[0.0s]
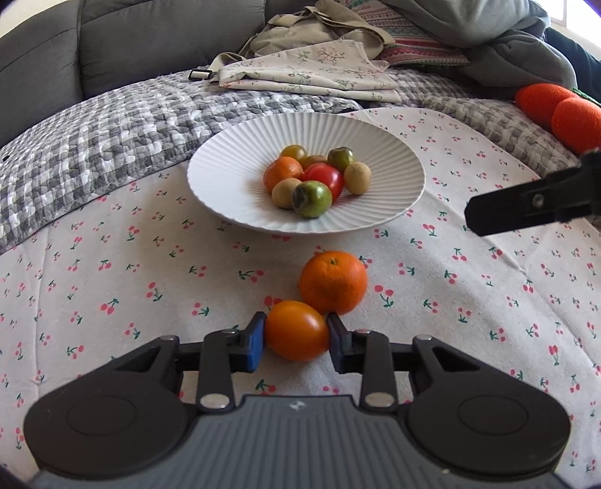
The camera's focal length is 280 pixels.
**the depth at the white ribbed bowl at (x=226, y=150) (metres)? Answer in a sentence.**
The distance between the lens and the white ribbed bowl at (x=226, y=150) is 0.269 m.

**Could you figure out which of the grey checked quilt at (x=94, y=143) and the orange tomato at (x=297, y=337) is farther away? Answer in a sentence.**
As for the grey checked quilt at (x=94, y=143) and the orange tomato at (x=297, y=337), the farther away is the grey checked quilt.

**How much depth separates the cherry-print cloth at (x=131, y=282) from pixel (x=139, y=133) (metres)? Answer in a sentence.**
Measured from the camera, pixel (x=139, y=133) sits behind the cherry-print cloth at (x=131, y=282) by 0.095 m.

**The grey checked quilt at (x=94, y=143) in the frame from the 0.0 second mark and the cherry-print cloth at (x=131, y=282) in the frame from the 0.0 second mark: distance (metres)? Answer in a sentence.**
From the grey checked quilt at (x=94, y=143) in the frame from the 0.0 second mark to the cherry-print cloth at (x=131, y=282) in the frame from the 0.0 second mark it is 0.218 m.

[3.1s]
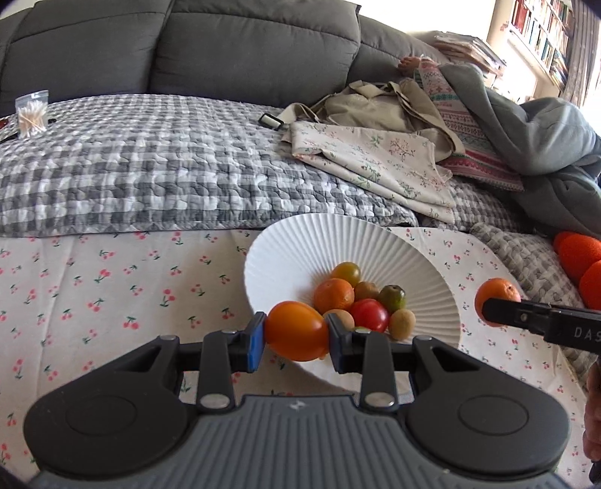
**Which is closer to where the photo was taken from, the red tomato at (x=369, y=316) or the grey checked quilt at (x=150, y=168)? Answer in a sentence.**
In this photo, of the red tomato at (x=369, y=316) and the grey checked quilt at (x=150, y=168), the one closer to the camera is the red tomato.

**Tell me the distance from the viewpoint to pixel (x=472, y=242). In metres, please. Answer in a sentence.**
The distance from the camera to pixel (x=472, y=242) is 0.412 m.

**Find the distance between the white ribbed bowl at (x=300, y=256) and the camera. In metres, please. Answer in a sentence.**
The white ribbed bowl at (x=300, y=256) lies at roughly 0.284 m from the camera.

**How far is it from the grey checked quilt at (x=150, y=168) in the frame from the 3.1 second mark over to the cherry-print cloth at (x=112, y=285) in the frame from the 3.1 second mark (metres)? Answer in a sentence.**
The grey checked quilt at (x=150, y=168) in the frame from the 3.1 second mark and the cherry-print cloth at (x=112, y=285) in the frame from the 3.1 second mark sit about 0.146 m from each other.

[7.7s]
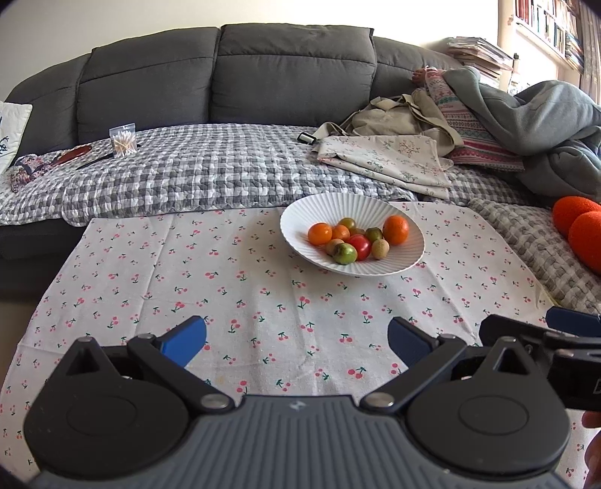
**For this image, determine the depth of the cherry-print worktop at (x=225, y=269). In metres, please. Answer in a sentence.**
The cherry-print worktop at (x=225, y=269) has a depth from the camera of 0.373 m.

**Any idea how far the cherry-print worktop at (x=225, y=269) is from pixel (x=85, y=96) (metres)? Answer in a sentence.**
The distance from the cherry-print worktop at (x=225, y=269) to pixel (x=85, y=96) is 1.038 m.

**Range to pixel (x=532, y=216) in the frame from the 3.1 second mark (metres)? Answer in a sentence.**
Pixel (x=532, y=216) in the frame from the 3.1 second mark sits 0.503 m from the camera.

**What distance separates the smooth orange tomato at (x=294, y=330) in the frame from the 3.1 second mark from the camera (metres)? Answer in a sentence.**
Relative to the camera, the smooth orange tomato at (x=294, y=330) in the frame from the 3.1 second mark sits at a depth of 0.131 m.

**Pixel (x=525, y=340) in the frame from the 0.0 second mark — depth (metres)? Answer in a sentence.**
The depth at pixel (x=525, y=340) in the frame from the 0.0 second mark is 0.150 m.

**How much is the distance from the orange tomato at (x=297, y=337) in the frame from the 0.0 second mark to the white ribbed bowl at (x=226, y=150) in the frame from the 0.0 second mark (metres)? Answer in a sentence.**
The actual distance between the orange tomato at (x=297, y=337) in the frame from the 0.0 second mark and the white ribbed bowl at (x=226, y=150) in the frame from the 0.0 second mark is close to 0.214 m.

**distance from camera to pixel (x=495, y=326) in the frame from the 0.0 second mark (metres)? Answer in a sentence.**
Looking through the camera, pixel (x=495, y=326) in the frame from the 0.0 second mark is about 0.162 m away.

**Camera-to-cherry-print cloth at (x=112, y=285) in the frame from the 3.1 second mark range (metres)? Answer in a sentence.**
The depth at the cherry-print cloth at (x=112, y=285) in the frame from the 3.1 second mark is 0.223 m.

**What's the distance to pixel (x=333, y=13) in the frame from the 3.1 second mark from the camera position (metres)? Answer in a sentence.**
The picture puts pixel (x=333, y=13) in the frame from the 3.1 second mark at a depth of 0.624 m.

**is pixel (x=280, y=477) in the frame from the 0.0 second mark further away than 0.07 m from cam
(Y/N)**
N

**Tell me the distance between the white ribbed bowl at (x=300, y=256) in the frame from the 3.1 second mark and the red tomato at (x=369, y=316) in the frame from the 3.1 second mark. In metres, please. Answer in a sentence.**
The white ribbed bowl at (x=300, y=256) in the frame from the 3.1 second mark and the red tomato at (x=369, y=316) in the frame from the 3.1 second mark sit about 0.094 m from each other.

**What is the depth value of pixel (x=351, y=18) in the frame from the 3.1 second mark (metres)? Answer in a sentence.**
Pixel (x=351, y=18) in the frame from the 3.1 second mark has a depth from the camera of 0.659 m.

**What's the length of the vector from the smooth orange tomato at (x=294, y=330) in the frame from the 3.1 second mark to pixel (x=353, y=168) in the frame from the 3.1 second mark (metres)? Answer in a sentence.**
The vector from the smooth orange tomato at (x=294, y=330) in the frame from the 3.1 second mark to pixel (x=353, y=168) in the frame from the 3.1 second mark has a length of 0.320 m.

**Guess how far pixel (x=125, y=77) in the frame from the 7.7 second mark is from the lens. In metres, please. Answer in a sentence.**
Pixel (x=125, y=77) in the frame from the 7.7 second mark is at a depth of 0.751 m.

